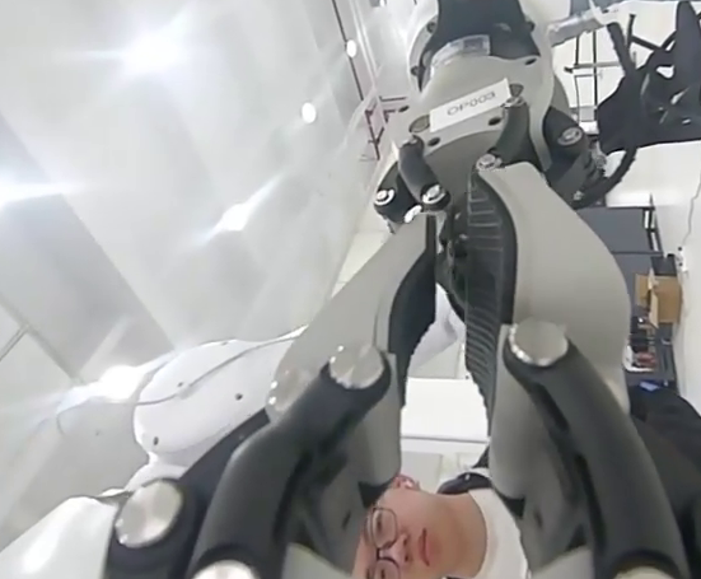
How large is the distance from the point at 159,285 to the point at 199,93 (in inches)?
62.87

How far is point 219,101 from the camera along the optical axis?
4943 mm

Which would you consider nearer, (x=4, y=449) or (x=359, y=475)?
(x=359, y=475)

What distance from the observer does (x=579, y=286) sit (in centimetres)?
9.5

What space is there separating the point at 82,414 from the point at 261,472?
4.642 metres

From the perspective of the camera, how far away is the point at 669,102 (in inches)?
85.96

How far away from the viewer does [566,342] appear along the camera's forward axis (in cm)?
8.3

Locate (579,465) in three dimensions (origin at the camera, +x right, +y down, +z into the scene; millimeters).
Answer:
(29, 22, 71)

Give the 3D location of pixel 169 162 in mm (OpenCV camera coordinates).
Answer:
(-1378, -1042, 4647)

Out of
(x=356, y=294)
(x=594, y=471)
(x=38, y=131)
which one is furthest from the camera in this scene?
(x=38, y=131)

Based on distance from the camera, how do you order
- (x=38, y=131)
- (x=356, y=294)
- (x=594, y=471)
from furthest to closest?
(x=38, y=131) > (x=356, y=294) > (x=594, y=471)

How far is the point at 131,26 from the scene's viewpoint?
4.270 meters

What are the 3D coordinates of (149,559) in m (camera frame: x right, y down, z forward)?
(-0.022, 0.030, 0.075)

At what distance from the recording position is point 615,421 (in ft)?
0.239

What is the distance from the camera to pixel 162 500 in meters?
0.080

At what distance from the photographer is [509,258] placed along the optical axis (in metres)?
0.100

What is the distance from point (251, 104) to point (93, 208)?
171.0cm

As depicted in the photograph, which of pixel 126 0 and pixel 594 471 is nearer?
pixel 594 471

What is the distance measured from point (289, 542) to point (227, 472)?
12mm

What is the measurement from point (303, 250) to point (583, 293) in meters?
5.724

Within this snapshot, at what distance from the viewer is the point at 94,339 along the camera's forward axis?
4.694 m

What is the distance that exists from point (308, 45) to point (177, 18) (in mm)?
1446
